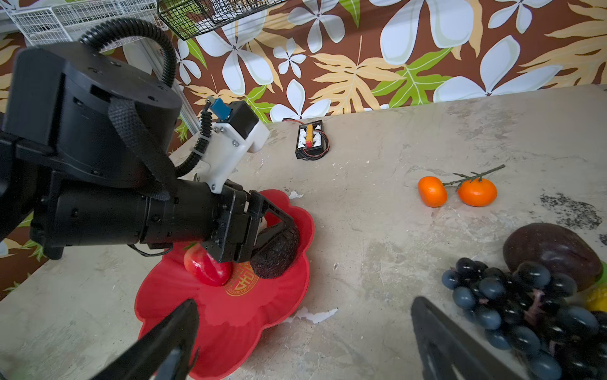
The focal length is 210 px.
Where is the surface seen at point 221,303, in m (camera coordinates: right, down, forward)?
(-0.116, 0.152, 0.302)

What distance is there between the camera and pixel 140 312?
27.1cm

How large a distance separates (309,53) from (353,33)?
0.13 meters

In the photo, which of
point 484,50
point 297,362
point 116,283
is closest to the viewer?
point 297,362

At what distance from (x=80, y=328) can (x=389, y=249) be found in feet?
1.63

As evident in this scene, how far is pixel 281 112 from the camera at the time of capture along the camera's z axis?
740mm

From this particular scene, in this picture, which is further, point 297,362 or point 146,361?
point 297,362

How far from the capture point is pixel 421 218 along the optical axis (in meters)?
0.31

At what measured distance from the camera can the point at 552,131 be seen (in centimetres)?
36.5

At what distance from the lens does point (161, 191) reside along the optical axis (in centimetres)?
16.7

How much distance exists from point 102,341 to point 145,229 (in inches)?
11.33

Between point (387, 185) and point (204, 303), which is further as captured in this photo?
point (387, 185)

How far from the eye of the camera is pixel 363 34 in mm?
527

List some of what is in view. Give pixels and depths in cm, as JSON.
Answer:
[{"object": "shiny red plastic fruit", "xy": [207, 268], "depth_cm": 31.0}, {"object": "dark purple-brown round fruit", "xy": [552, 254], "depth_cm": 18.9}]

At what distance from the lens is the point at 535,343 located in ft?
0.53

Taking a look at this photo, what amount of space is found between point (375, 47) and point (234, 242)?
1.839 ft

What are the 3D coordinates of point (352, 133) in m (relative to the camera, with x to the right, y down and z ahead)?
(0.125, -0.131, 0.537)

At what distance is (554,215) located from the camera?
26.7cm
